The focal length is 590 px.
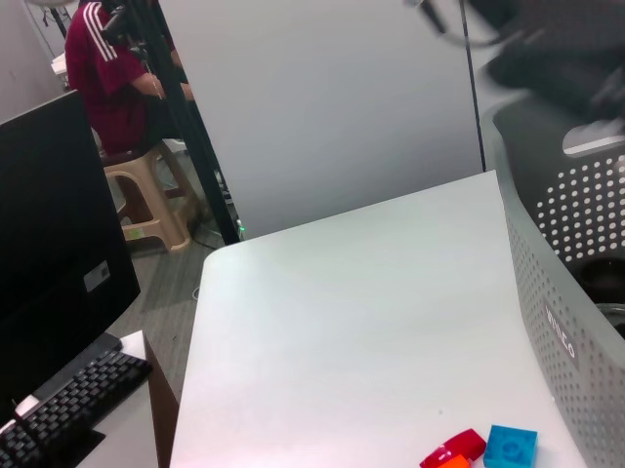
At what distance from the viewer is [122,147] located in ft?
7.74

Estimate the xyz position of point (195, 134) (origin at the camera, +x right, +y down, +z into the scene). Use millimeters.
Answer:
(-248, -210, 1200)

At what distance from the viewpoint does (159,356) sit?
187.2cm

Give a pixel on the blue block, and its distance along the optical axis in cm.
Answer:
[509,446], 41.1 cm

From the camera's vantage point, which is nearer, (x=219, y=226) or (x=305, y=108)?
(x=305, y=108)

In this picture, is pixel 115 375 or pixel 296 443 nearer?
pixel 296 443

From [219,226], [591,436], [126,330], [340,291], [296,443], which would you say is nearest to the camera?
[591,436]

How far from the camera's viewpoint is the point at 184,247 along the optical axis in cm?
248.0

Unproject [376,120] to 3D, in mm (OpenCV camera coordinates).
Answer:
(84, -171, 858)

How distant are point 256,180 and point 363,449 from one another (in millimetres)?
506

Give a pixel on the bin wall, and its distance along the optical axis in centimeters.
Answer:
(557, 284), 32.2 centimeters

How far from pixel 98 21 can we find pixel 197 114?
997mm

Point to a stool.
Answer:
(154, 196)

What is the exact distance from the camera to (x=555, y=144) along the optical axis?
0.48 metres

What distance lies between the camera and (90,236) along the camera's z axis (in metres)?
0.86

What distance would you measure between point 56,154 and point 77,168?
0.04 m

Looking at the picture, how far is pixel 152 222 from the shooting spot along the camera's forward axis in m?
2.43

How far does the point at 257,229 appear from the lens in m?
0.92

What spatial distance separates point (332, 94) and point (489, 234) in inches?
12.31

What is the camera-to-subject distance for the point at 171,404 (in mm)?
1013

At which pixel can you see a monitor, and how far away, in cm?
(59, 234), 81.3 cm
